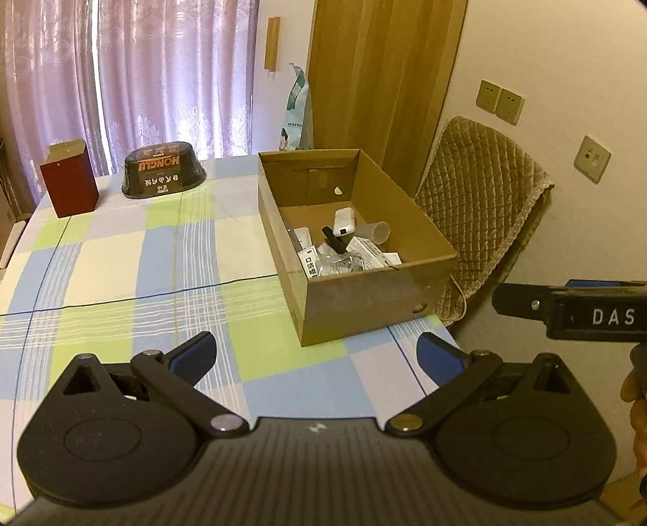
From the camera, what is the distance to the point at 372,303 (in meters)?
0.381

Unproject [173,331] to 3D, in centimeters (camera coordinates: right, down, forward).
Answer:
(-21.1, 9.7, 38.8)

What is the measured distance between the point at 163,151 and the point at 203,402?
686mm

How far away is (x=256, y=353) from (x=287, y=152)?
36.6 centimetres

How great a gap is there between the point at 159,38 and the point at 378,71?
1.099 m

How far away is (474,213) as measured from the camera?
2.644ft

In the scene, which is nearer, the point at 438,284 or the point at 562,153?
the point at 438,284

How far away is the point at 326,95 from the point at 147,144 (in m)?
1.107

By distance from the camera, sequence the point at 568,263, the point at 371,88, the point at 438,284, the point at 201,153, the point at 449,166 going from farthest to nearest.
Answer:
1. the point at 201,153
2. the point at 449,166
3. the point at 371,88
4. the point at 568,263
5. the point at 438,284

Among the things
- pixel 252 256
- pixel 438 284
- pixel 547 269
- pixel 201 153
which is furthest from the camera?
pixel 201 153

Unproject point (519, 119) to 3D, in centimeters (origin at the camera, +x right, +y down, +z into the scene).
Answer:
(54.3, -39.2, 65.4)

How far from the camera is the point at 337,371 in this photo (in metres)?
0.381

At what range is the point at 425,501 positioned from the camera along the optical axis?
0.038 meters

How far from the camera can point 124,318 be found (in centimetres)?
38.6

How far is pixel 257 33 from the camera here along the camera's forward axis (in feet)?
3.649

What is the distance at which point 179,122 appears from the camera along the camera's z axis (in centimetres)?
136.1

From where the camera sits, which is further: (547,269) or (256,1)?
(256,1)

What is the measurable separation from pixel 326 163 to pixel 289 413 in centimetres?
45.8

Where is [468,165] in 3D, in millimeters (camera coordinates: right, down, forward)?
(432, -287, 807)

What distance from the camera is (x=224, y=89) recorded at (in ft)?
4.309

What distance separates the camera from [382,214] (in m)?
0.560

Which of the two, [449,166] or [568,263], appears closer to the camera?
[568,263]

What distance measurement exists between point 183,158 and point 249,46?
99.6 centimetres
